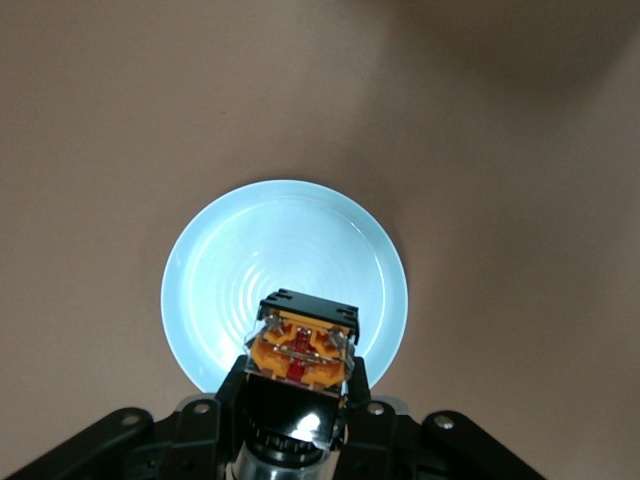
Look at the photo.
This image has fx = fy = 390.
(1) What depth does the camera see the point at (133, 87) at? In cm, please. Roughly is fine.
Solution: 29 centimetres
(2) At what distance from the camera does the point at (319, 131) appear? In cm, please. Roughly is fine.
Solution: 30 centimetres
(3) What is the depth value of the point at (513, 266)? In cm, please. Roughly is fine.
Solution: 31 centimetres
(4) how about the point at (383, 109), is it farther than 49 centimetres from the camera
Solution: No
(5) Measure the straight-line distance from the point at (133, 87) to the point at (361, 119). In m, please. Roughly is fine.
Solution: 0.18 metres
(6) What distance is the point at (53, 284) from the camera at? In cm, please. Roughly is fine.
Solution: 30 centimetres
